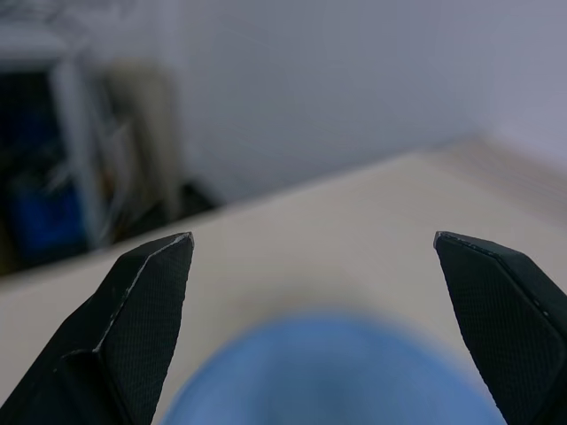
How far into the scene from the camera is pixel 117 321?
0.203 ft

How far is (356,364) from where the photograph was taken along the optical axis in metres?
0.20

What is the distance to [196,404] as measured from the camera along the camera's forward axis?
0.552 feet

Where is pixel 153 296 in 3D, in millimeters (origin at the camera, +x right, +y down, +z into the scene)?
(-28, 18, 75)

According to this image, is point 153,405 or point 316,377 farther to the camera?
point 316,377

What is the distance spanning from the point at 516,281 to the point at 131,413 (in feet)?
0.26

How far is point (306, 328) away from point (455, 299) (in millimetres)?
127

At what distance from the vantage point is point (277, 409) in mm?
176

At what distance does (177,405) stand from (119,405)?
4.55 inches

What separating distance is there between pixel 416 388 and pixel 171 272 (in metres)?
0.17

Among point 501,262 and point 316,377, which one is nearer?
point 501,262

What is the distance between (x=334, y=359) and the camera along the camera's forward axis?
200mm

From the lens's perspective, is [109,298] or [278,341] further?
[278,341]

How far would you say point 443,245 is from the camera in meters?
0.10

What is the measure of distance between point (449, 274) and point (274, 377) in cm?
12.8

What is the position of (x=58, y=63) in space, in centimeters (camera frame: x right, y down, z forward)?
(-64.8, -43.5, 99.0)

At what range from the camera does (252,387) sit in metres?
0.18

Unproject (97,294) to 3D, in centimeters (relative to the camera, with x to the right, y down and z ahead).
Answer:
(-3.6, 1.6, 6.7)

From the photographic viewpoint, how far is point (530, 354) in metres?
0.06

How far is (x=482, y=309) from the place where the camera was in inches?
3.09

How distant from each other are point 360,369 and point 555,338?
0.508 ft
